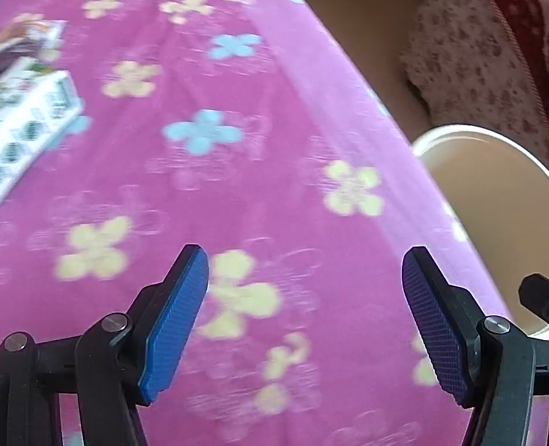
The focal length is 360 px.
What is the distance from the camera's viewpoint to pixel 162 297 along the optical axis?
0.306 feet

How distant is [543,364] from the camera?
0.064 meters

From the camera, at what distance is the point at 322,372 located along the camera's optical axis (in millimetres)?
160

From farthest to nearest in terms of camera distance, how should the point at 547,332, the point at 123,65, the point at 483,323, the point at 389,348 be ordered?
the point at 547,332 → the point at 123,65 → the point at 389,348 → the point at 483,323

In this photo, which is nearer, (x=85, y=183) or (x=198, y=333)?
(x=198, y=333)

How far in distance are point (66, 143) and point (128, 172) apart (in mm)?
50

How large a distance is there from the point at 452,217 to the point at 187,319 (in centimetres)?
18.1

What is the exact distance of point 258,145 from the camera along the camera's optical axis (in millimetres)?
215

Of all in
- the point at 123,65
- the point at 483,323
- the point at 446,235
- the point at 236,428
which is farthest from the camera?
the point at 123,65

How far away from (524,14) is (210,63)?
620mm

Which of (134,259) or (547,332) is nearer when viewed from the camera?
(134,259)

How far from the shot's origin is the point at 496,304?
188 mm

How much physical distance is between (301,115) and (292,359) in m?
0.153

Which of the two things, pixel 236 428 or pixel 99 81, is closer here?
pixel 236 428

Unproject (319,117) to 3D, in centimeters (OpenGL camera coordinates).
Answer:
(3.0, 7.0, -23.4)

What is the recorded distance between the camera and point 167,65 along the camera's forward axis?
237 mm

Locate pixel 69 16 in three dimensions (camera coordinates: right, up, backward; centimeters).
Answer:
(-19.3, 17.6, -25.2)

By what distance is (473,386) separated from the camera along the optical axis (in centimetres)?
6.4

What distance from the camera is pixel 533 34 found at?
0.476 m

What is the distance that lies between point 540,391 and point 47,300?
0.640ft

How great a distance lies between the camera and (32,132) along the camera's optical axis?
6.61 inches

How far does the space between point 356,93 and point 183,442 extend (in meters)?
0.248

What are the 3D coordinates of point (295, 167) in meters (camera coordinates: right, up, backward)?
(0.012, 0.032, -0.211)
